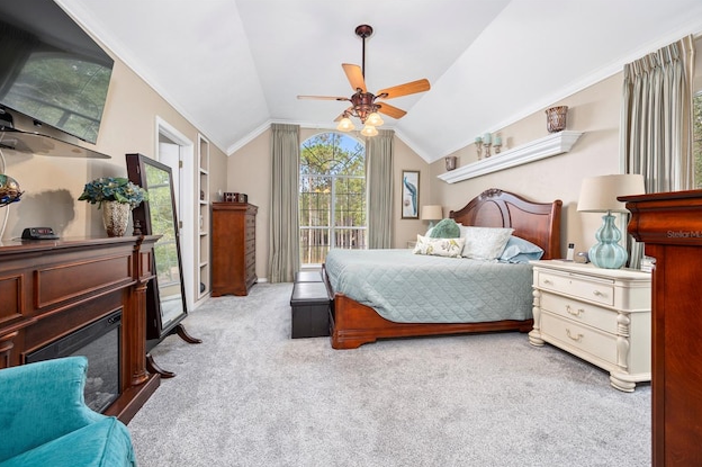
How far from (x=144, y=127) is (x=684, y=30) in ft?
13.6

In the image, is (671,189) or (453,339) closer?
(671,189)

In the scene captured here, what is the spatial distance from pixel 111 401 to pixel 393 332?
2.02 m

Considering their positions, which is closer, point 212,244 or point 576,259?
point 576,259

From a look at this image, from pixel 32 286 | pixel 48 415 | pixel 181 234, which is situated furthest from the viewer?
pixel 181 234

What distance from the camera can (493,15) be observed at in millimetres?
2795

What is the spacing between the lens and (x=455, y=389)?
78.5 inches

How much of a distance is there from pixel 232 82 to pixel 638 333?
14.5 ft

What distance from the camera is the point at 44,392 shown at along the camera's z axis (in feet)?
2.64

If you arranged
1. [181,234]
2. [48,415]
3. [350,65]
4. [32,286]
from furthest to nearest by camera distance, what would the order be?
[181,234] → [350,65] → [32,286] → [48,415]

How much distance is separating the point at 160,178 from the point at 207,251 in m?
2.09

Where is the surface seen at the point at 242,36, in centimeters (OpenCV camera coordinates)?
(-108, -196, 308)

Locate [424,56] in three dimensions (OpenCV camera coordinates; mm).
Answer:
(829, -1992, 3503)

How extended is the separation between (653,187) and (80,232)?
3920 mm

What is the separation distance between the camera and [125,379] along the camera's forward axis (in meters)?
1.80

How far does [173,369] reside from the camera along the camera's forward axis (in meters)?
2.24

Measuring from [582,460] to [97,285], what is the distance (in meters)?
2.43

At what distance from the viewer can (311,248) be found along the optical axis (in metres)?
5.98

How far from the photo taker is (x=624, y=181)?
220 cm

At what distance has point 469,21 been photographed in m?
2.90

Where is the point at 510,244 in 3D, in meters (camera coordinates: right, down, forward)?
(1.71, 0.12, 3.34)

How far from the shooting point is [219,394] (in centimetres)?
192

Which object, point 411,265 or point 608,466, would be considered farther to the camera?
point 411,265
